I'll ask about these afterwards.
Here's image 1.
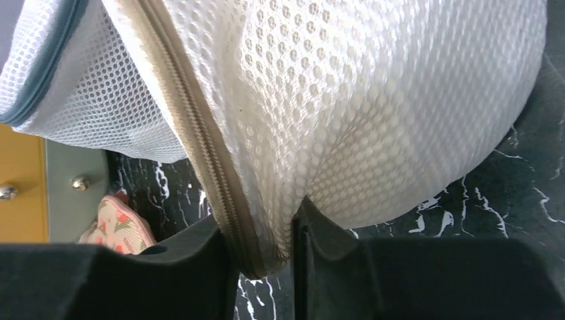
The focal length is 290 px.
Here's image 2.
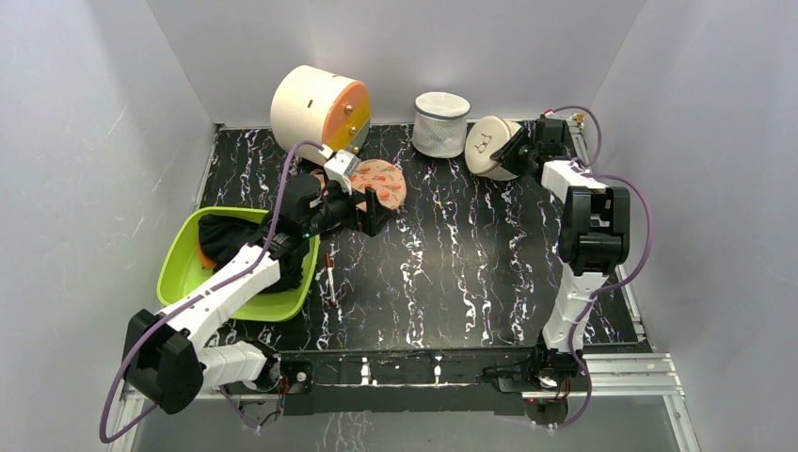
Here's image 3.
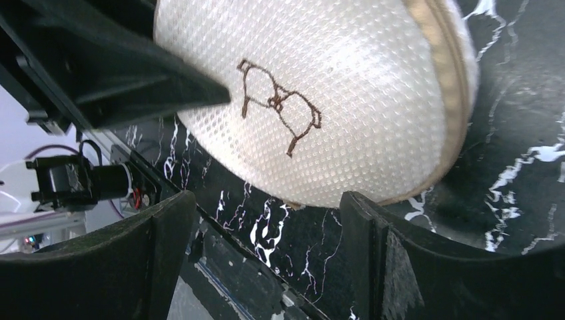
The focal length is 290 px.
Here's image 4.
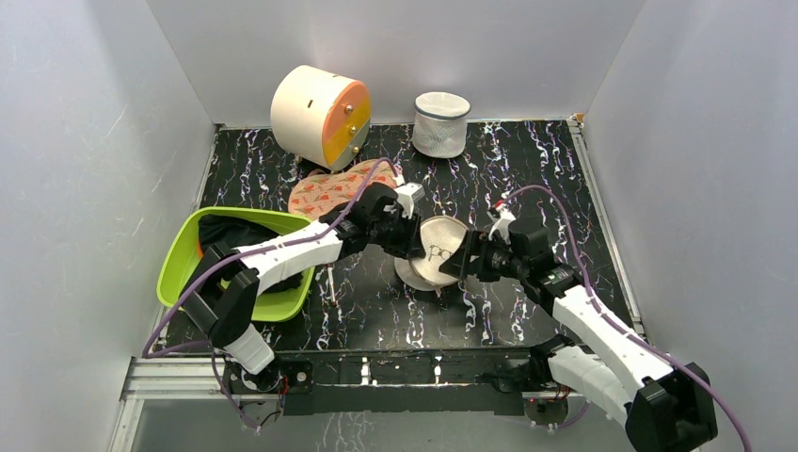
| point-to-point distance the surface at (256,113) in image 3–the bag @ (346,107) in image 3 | 5.5 cm |
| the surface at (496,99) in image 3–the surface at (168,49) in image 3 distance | 19.6 cm |
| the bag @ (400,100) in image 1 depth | 10.0 cm |
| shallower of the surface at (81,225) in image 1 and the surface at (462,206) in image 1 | The surface at (462,206) in image 1 |
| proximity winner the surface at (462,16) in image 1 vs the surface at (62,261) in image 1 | The surface at (62,261) in image 1 |
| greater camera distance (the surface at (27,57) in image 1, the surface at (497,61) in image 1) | The surface at (27,57) in image 1 |
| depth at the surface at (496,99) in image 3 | 17.5 cm |
